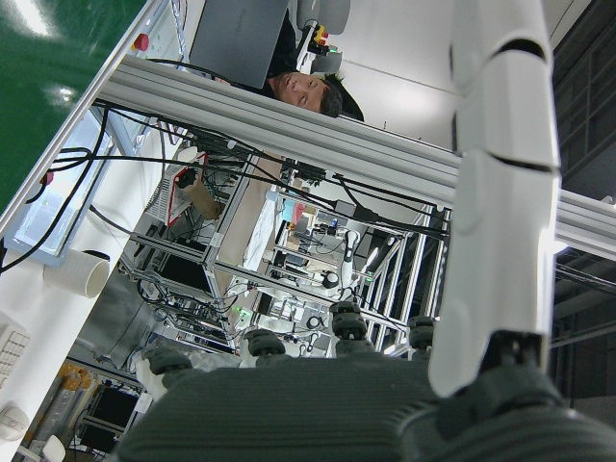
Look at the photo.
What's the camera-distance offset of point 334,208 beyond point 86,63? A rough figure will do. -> 0.20 m
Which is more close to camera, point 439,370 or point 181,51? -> Point 439,370
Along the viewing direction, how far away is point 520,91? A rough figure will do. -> 0.11 m
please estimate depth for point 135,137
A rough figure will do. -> 0.85 m
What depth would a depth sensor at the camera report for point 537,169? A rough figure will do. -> 0.10 m
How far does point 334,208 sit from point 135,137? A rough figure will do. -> 0.49 m
